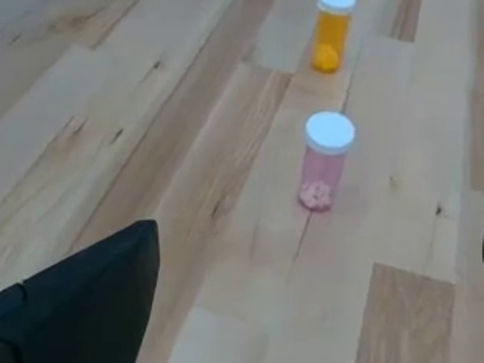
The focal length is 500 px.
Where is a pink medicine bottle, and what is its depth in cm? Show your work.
Pixel: (329, 132)
Opposite edges: (305, 159), (344, 163)
Size in the image = √((344 - 305)² + (163 - 159)²) = 39 px
Real size ≈ 2.1 cm
Depth = focal length · real size / size in the image = 500 · 2.1 / 39 = 26.9 cm
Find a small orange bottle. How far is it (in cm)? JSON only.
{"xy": [337, 0], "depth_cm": 36.0}
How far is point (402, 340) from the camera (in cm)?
25.8
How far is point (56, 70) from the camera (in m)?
0.380
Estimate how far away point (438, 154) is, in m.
0.349
